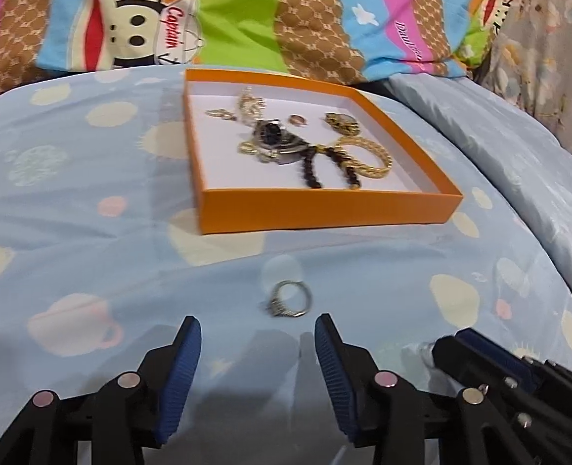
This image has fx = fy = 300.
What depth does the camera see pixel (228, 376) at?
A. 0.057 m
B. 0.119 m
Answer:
B
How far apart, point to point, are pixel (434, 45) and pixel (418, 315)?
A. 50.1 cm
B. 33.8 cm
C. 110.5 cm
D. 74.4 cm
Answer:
D
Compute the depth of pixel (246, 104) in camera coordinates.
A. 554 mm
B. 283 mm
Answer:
B
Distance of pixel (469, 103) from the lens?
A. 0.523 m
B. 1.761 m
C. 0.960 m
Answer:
A
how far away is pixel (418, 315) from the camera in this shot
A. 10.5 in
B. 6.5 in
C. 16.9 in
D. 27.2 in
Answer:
B
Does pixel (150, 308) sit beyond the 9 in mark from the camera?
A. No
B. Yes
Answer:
A
